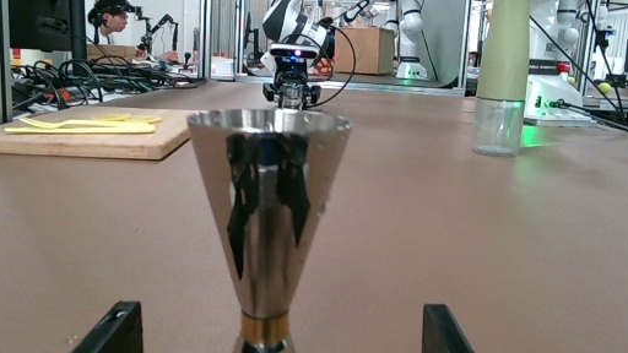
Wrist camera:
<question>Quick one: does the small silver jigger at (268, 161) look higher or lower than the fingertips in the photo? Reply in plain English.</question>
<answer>In the photo, the small silver jigger at (268, 161) appears higher than the fingertips.</answer>
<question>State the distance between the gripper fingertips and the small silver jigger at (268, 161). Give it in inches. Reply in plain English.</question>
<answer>Straight-line range from the fingertips to the small silver jigger at (268, 161): 2.9 in.</answer>
